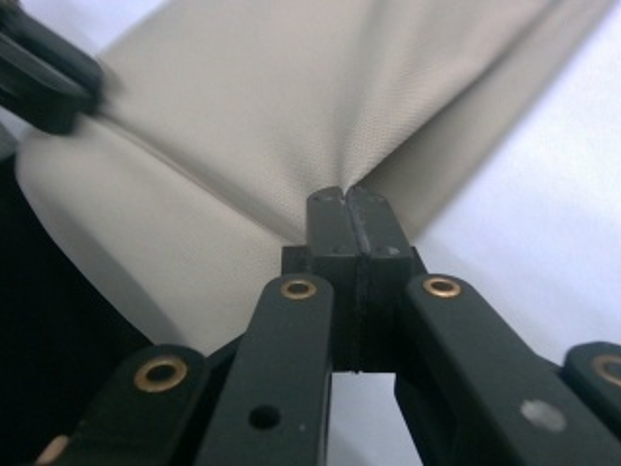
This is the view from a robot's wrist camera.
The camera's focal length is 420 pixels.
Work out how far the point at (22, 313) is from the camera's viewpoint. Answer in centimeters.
26.6cm

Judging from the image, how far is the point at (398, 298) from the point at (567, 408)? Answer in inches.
1.4in

